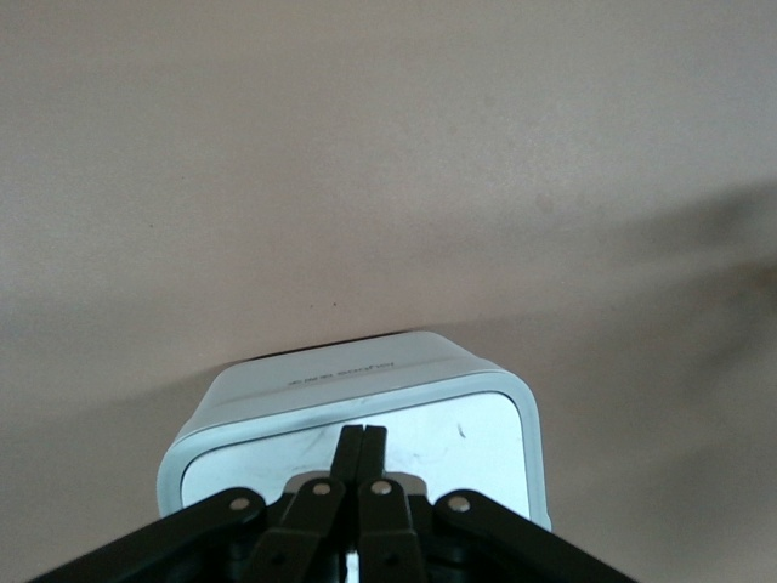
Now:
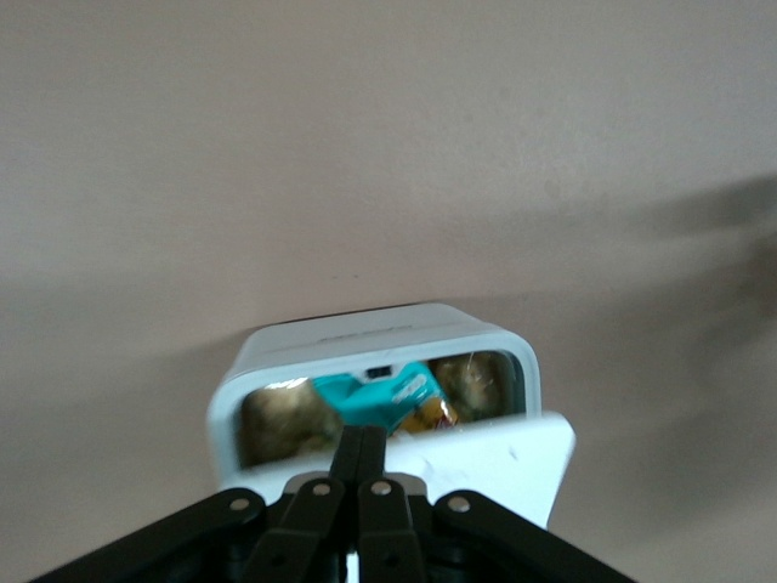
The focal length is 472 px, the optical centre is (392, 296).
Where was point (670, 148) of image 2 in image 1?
[668, 156]
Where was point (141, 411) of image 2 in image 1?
[97, 461]
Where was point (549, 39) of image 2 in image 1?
[535, 43]
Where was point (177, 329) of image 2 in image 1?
[137, 369]
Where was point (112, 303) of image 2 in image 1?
[61, 342]
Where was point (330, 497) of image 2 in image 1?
on the gripper
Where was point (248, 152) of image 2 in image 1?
[211, 172]
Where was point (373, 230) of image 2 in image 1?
[351, 253]
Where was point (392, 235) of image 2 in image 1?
[373, 257]
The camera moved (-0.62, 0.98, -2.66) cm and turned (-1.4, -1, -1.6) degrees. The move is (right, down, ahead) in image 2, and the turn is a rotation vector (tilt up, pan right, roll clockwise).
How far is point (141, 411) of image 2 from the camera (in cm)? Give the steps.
Match in image 1: (97, 461)
Lens distortion: small
Corrected for the turn = (97, 461) rotated by (1.4, 1, 1.6) degrees = (106, 438)
Shift in x = 106 - 141 = -35 px
Pixels from centre = 106 - 392 = -286 px
Depth = (focal length × move right - pixels from centre × move ahead) / shift = (472 × (-0.62) - (-286) × (-2.66)) / (-35) = (-292.64 - 760.76) / (-35) = -1053.4 / (-35) = 30.1 cm
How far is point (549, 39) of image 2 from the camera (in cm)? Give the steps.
Match in image 1: (535, 43)
Lens distortion: small
Corrected for the turn = (535, 43) rotated by (1.4, 1, 1.6) degrees = (553, 31)
Shift in y = 31 - 39 = -8 px, too small to triangulate
Estimated depth ≈ 31.2 cm
